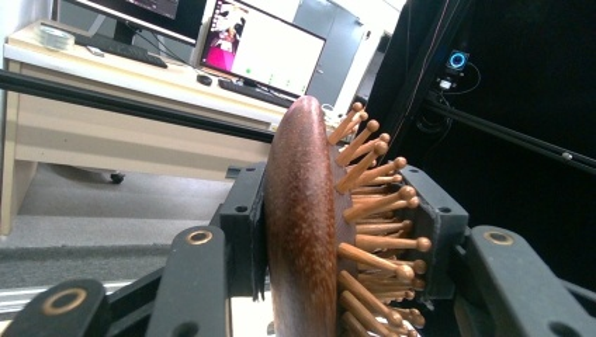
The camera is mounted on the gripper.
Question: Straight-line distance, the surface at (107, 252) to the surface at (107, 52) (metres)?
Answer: 0.82

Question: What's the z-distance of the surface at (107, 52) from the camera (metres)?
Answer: 1.20

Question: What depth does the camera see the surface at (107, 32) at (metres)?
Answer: 1.66

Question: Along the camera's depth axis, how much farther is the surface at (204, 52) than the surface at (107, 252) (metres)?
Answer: 0.24

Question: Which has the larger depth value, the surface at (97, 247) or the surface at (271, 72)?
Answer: surface at (271, 72)

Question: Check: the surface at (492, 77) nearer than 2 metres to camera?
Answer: yes

